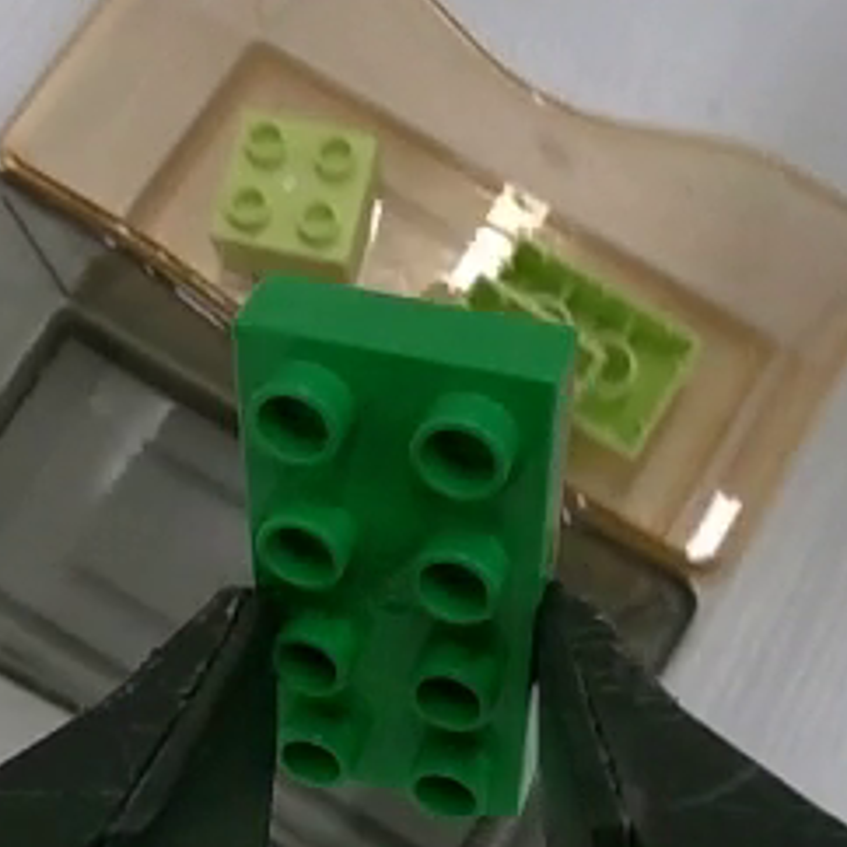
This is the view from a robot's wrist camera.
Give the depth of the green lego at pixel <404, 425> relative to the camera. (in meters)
0.126 m
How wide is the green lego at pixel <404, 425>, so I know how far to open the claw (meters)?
0.029 m
